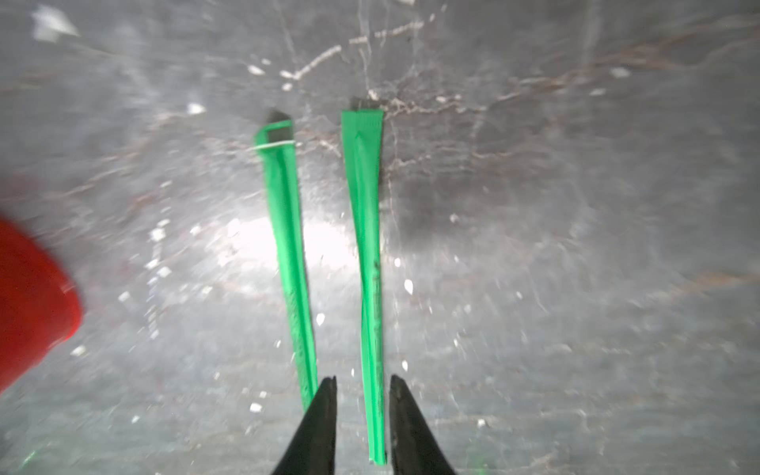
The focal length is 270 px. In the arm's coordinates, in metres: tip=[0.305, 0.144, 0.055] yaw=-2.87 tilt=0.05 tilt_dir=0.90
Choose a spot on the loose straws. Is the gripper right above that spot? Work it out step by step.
Loose straws: at (368, 267)
Spot straight below the gripper: (371, 301)
Error right in the picture ≈ -0.002 m
Error up in the picture ≈ 0.019 m
Picture right, in the arm's axes = (cos(yaw), sin(yaw)) = (cos(-2.87), sin(-2.87)) = (-0.963, -0.268)
Picture up, in the arm's axes = (-sin(yaw), cos(yaw)) = (0.268, -0.963)
Move = error right × picture right + error up × picture up = -0.002 × (-0.963, -0.268) + 0.019 × (0.268, -0.963) = (0.007, -0.018) m
Goal = tip + move = (0.305, 0.144) + (0.007, -0.018) = (0.312, 0.126) m
Length of the move = √(0.007² + (-0.018)²) = 0.019 m
Lined up (within 0.02 m)? 0.019 < 0.02, so yes
